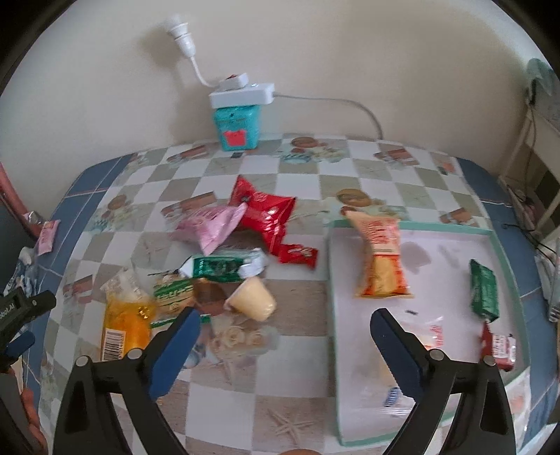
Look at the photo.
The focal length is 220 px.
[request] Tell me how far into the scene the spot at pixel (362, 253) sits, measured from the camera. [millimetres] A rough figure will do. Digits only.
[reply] 246
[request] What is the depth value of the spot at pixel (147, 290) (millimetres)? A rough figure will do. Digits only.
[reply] 226
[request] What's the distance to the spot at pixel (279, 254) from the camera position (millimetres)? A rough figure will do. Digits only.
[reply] 241
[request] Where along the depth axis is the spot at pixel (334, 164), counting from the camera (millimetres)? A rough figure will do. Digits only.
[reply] 353
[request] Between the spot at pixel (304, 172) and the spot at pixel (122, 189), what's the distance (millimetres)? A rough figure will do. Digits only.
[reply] 373
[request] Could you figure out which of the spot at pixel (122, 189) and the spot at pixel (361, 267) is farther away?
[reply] spot at pixel (122, 189)
